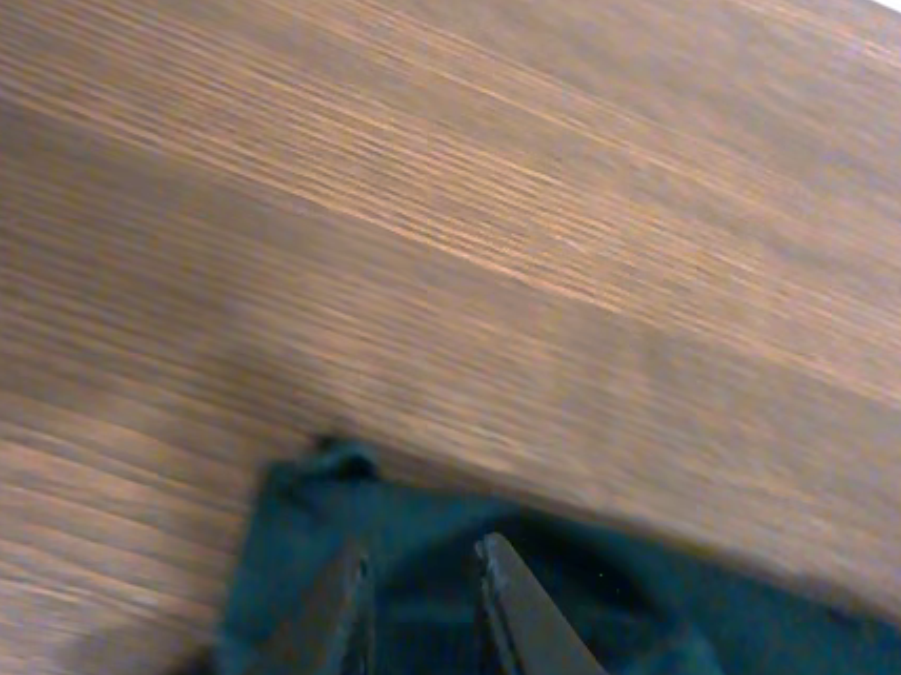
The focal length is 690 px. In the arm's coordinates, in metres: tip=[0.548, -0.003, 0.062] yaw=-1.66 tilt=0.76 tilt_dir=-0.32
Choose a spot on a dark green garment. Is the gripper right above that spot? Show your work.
Dark green garment: pixel (702, 636)
Going straight down, the gripper lands at: (363, 552)
Gap right in the picture ≈ 0.087 m
Gap up in the picture ≈ -0.020 m
Picture right, in the arm's axes = (cos(yaw), sin(yaw)) = (cos(-1.66), sin(-1.66)) = (-0.089, -0.996)
Picture up, in the arm's axes = (-sin(yaw), cos(yaw)) = (0.996, -0.089)
Move = gap right × picture right + gap up × picture up = 0.087 × (-0.089, -0.996) + (-0.020) × (0.996, -0.089) = (-0.028, -0.085) m
New position = tip + move = (0.548, -0.003) + (-0.028, -0.085) = (0.520, -0.088) m
Length of the move = √((-0.028)² + (-0.085)²) = 0.089 m
Lined up (within 0.02 m)? 0.089 ≥ 0.02, so no
